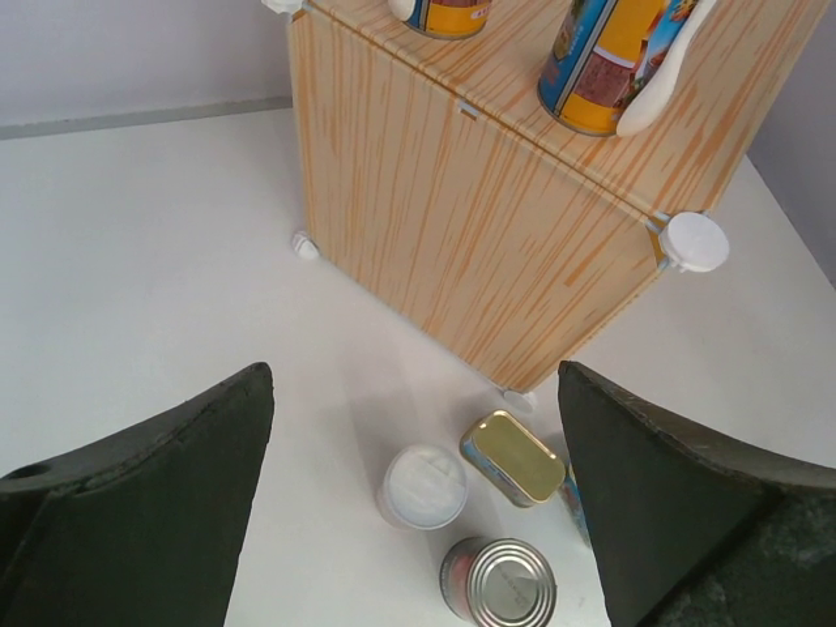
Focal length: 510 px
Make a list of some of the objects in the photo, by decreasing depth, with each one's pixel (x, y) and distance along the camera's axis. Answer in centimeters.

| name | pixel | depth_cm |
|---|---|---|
| blue and yellow can | [498, 446] | 49.4 |
| white plastic cup | [425, 487] | 39.9 |
| silver tin can | [485, 581] | 39.3 |
| wooden box | [436, 176] | 37.4 |
| white plastic spoon | [653, 98] | 27.3 |
| blue and yellow can | [604, 52] | 26.5 |

